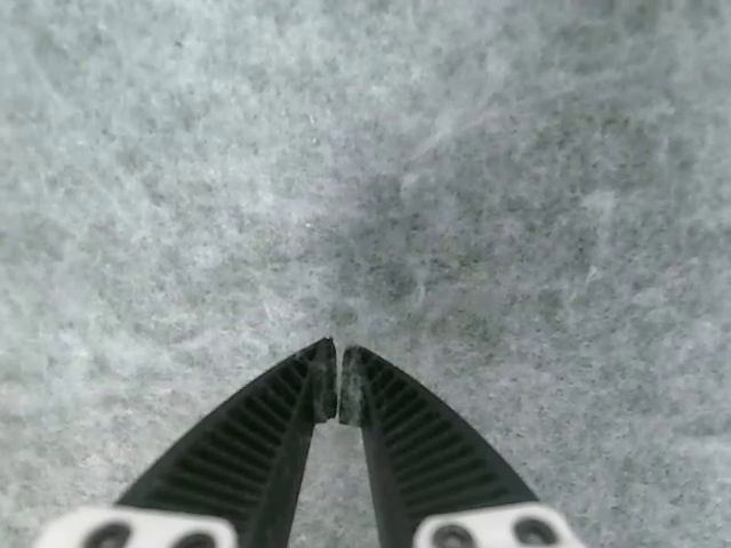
Distance of point 499,209 from the lens?
1: 3 inches
2: 5 inches
3: 2 inches
4: 1 inch
2: 5 inches
What's the 3D distance point 499,209 to point 367,43? Roughly is fine.
2 inches
Determine the distance from point 320,509 to point 169,392.
1: 4 inches
2: 7 inches
3: 3 inches
4: 2 inches
4: 2 inches
What's the depth to point 320,509?
1: 8 inches
2: 6 inches
2: 6 inches
